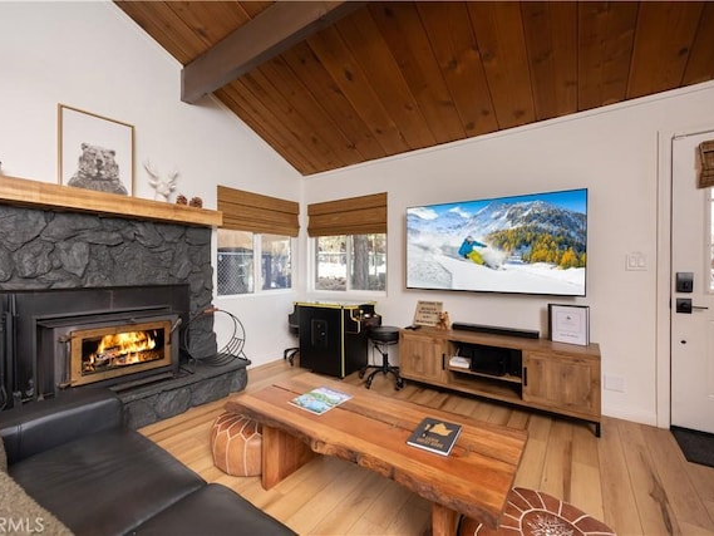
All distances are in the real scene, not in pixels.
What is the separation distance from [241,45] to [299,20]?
610 mm

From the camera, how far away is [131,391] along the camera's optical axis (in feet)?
7.12

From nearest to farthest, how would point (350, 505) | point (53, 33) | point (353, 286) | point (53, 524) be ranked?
point (53, 524)
point (350, 505)
point (53, 33)
point (353, 286)

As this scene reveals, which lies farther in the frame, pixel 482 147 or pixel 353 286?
pixel 353 286

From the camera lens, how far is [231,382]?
2765 mm

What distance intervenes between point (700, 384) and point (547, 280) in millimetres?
1124

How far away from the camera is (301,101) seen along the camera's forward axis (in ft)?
9.74

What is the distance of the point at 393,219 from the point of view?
11.3 ft

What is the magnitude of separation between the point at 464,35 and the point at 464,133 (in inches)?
35.5

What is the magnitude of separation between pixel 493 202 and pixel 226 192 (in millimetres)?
2582

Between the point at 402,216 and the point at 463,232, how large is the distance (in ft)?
2.43

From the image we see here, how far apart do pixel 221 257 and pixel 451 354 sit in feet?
8.11

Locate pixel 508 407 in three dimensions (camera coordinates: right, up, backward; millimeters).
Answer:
(1227, -1132, -2596)

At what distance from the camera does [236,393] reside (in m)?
2.81

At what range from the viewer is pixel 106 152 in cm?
236

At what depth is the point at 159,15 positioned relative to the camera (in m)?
2.43

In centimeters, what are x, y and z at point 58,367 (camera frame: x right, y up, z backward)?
(-195, -65, -197)

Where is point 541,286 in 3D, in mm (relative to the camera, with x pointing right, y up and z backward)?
(1472, -150, -2569)

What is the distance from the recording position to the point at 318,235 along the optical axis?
4.05 metres

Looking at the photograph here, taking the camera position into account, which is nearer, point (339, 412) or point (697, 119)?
point (339, 412)

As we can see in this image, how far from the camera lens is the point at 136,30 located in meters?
2.56

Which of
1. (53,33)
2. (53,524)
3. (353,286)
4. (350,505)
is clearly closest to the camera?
(53,524)

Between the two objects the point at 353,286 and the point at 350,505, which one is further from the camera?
the point at 353,286
